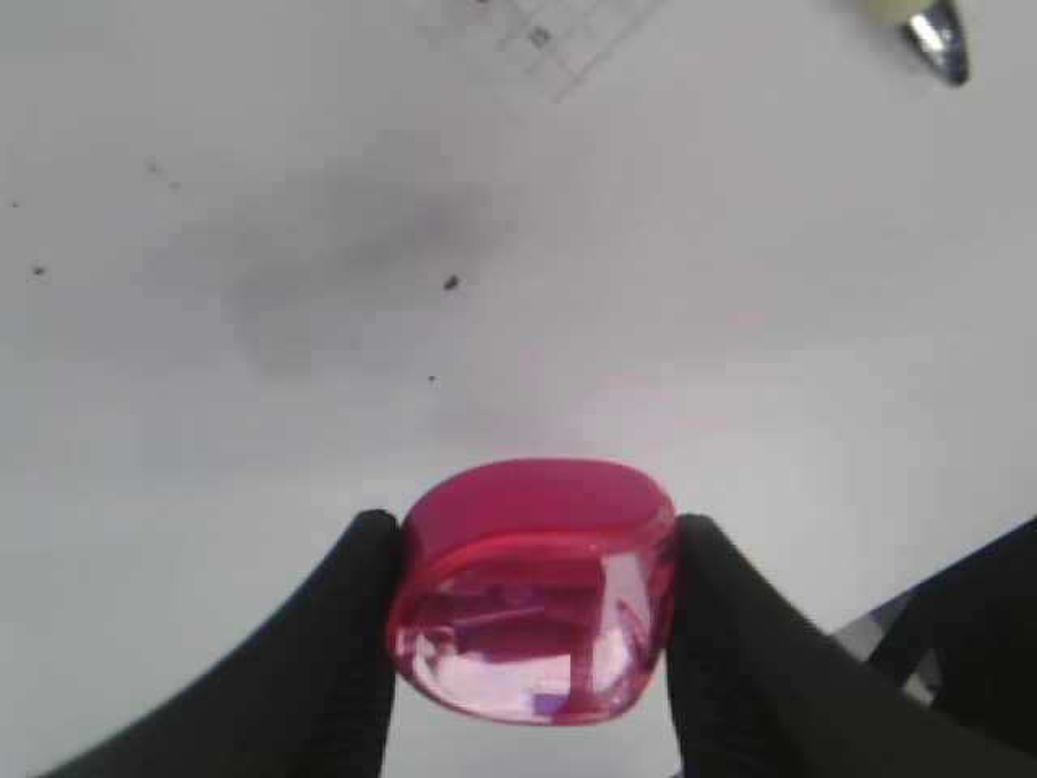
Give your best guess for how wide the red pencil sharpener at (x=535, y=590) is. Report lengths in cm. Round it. 4cm
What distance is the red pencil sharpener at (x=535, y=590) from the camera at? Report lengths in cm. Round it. 10cm
